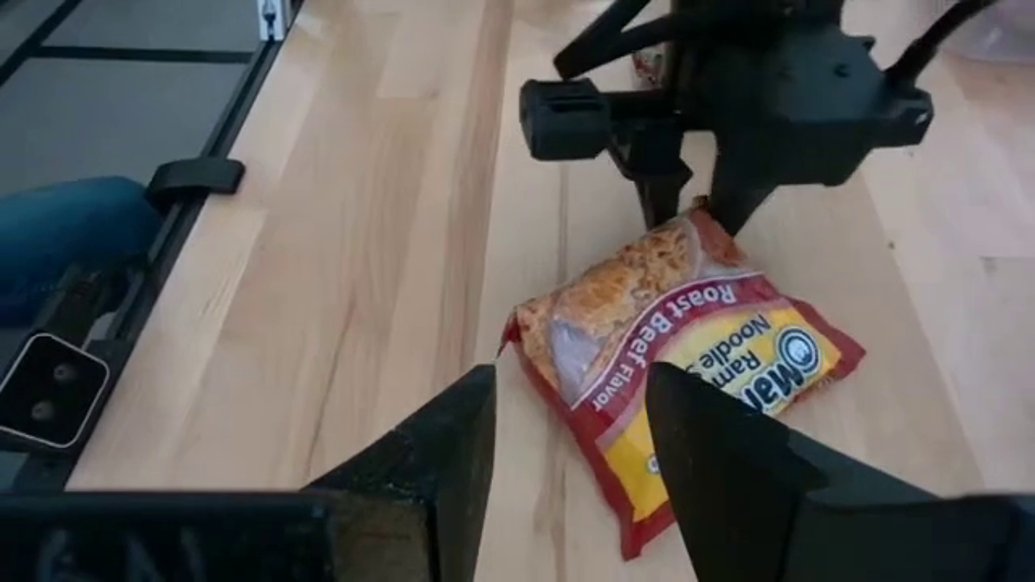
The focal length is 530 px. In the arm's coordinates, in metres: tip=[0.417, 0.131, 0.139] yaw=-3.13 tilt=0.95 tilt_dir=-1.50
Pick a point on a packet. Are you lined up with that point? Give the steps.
Packet: pixel (712, 335)
Spot straight below the gripper: (569, 516)
Gap right in the image ≈ 0.065 m
Gap up in the image ≈ 0.066 m
Image right, in the arm's axes = (cos(yaw), sin(yaw)) = (cos(-3.13), sin(-3.13)) = (-1.000, -0.012)
Image up, in the arm's axes = (-sin(yaw), cos(yaw)) = (0.012, -1.000)
Move = gap right × image right + gap up × image up = 0.065 × (-1.000, -0.012) + 0.066 × (0.012, -1.000) = (-0.064, -0.067) m
New position = tip + move = (0.417, 0.131) + (-0.064, -0.067) = (0.353, 0.064) m
Distance to move = √((-0.064)² + (-0.067)²) = 0.093 m
Lined up (within 0.02 m)? 0.093 ≥ 0.02, so no
